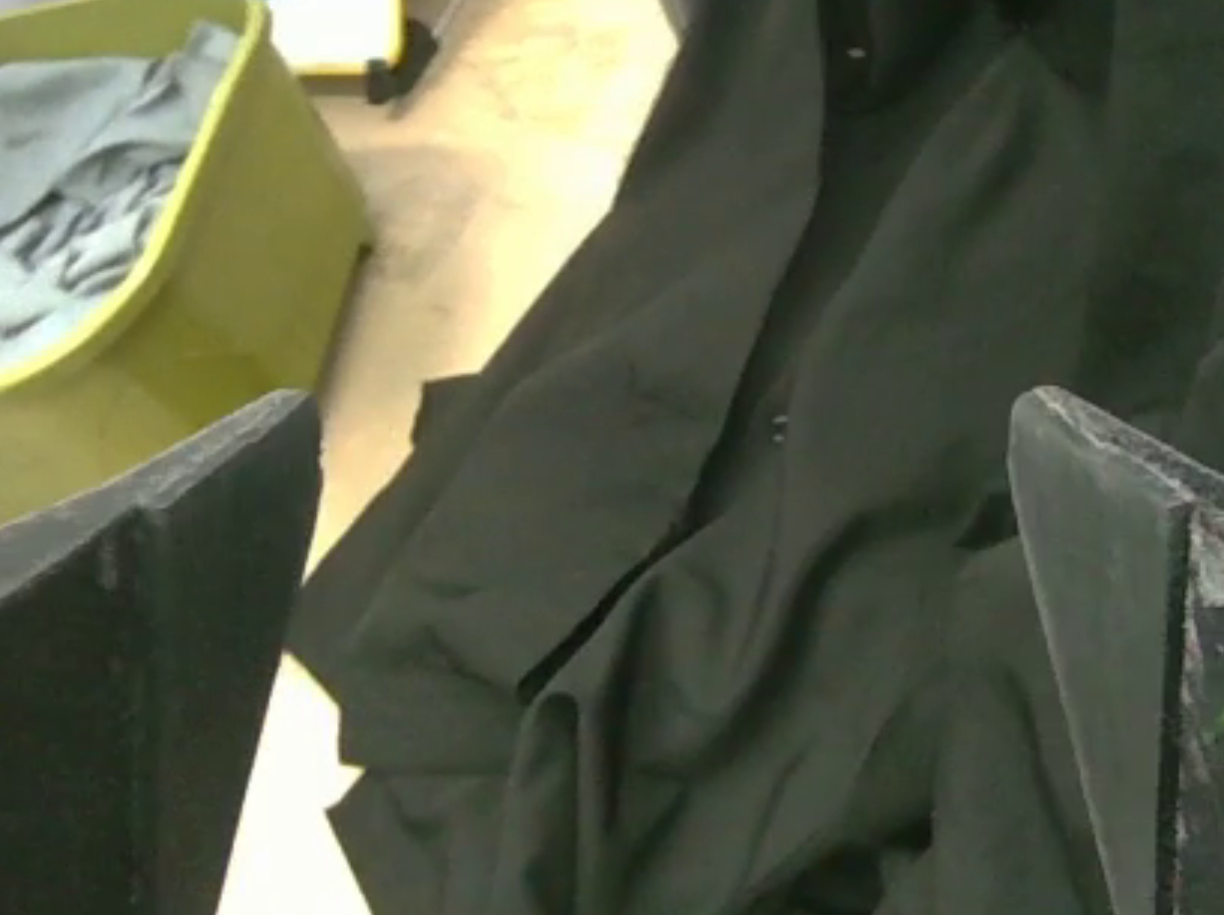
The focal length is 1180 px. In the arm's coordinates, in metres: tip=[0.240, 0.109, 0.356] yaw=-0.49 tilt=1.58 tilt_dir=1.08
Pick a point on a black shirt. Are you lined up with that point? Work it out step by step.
Black shirt: pixel (659, 423)
Where the gripper would land, going straight down: (926, 862)
Offset right in the picture ≈ -0.091 m
Offset up in the picture ≈ 0.185 m
Picture right, in the arm's axes = (cos(yaw), sin(yaw)) = (cos(-0.49), sin(-0.49)) = (0.882, -0.471)
Picture up, in the arm's axes = (-sin(yaw), cos(yaw)) = (0.471, 0.882)
Move = offset right × picture right + offset up × picture up = -0.091 × (0.882, -0.471) + 0.185 × (0.471, 0.882) = (0.007, 0.206) m
New position = tip + move = (0.240, 0.109) + (0.007, 0.206) = (0.247, 0.315) m
Length of the move = √(0.007² + 0.206²) = 0.206 m
Lined up (within 0.02 m)? 0.206 ≥ 0.02, so no
